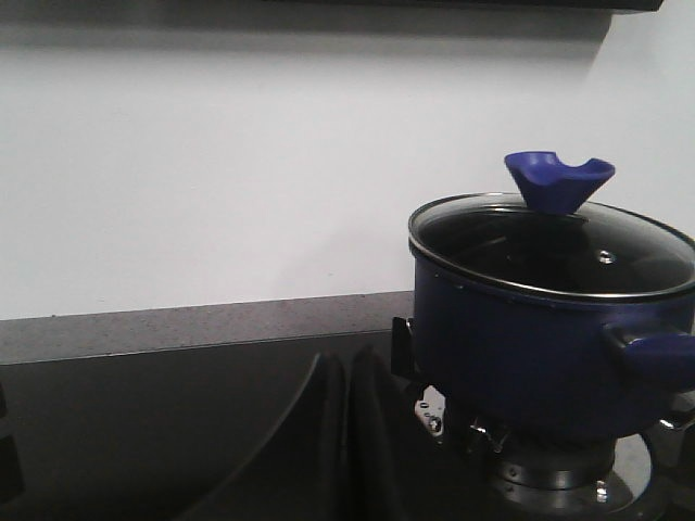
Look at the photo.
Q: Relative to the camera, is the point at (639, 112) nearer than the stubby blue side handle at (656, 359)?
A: No
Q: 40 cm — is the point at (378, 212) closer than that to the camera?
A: No
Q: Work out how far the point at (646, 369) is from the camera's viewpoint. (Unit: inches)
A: Its depth is about 9.3 in.
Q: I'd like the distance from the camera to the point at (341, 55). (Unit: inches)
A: Roughly 20.6 in from the viewpoint.
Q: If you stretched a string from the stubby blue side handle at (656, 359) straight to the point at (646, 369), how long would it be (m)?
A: Best guess: 0.007 m.
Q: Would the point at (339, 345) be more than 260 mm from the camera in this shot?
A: Yes
